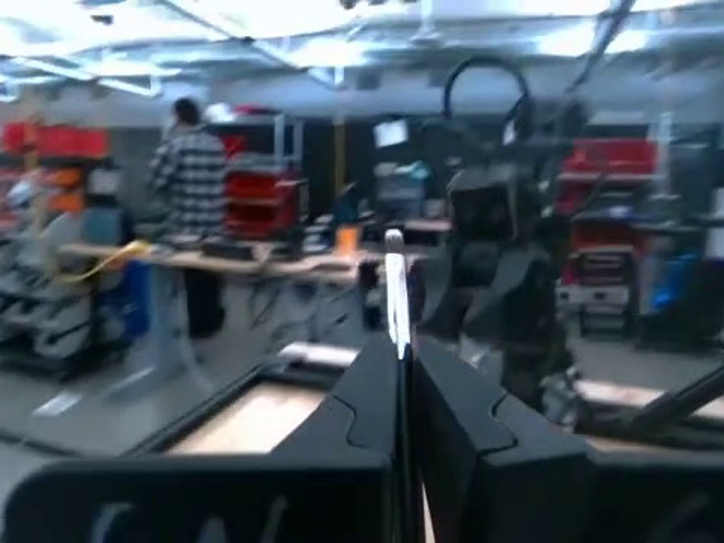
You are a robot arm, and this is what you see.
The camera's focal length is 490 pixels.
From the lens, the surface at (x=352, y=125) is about 4739 millimetres away.
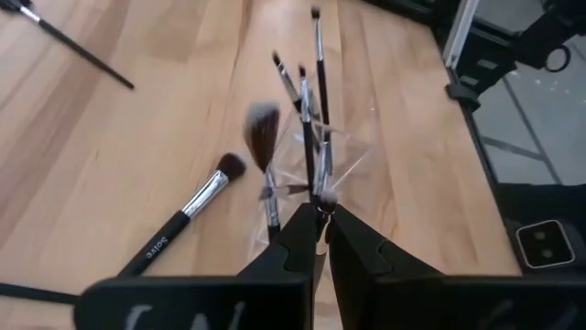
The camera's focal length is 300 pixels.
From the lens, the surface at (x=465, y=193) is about 353 millimetres away.
